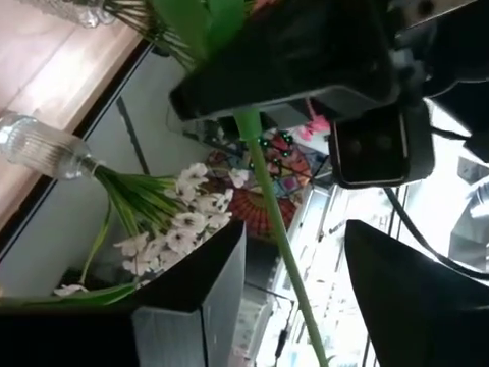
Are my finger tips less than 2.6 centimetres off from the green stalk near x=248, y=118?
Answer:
no
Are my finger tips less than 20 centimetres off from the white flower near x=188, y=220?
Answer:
no
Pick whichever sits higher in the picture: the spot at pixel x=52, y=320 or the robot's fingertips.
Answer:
the robot's fingertips
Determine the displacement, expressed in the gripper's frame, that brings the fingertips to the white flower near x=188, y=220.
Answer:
11.1 centimetres left / 13.1 centimetres down / 26.1 centimetres forward
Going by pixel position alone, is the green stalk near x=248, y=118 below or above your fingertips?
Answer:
above
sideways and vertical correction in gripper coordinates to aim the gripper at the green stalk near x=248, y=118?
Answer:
2.0 centimetres left / 3.2 centimetres up
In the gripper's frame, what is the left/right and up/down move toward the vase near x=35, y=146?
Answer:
30.8 centimetres left / 4.9 centimetres down
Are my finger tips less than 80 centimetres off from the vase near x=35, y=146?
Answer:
yes
